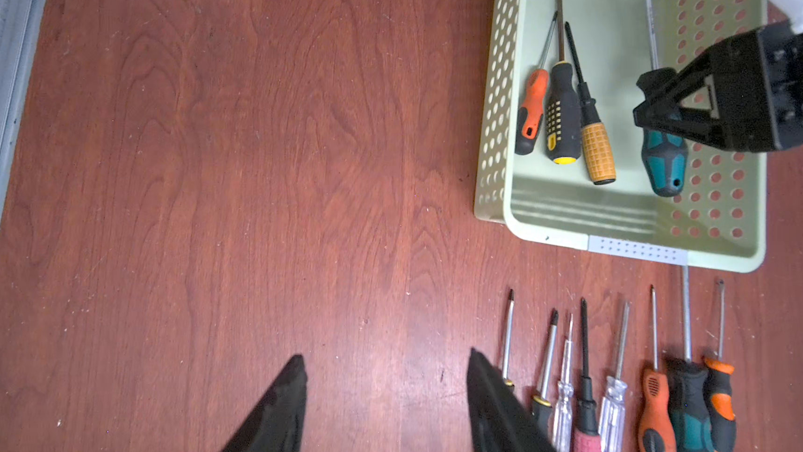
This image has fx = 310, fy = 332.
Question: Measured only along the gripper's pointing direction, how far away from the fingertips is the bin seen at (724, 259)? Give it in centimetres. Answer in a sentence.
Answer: Projected onto the approach axis, the distance from the fingertips to the bin seen at (724, 259) comes to 12.4 centimetres.

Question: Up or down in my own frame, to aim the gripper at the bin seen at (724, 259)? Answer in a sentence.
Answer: In the tool frame, pointing straight at the bin seen at (724, 259) requires the gripper to move down.

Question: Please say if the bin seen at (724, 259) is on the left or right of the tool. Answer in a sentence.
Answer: To bring the tool in line with the bin seen at (724, 259), nudge it right.

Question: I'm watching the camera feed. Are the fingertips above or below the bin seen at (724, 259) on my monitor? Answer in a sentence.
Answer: The fingertips appear below the bin seen at (724, 259) in the picture.

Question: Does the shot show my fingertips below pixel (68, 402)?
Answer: No.

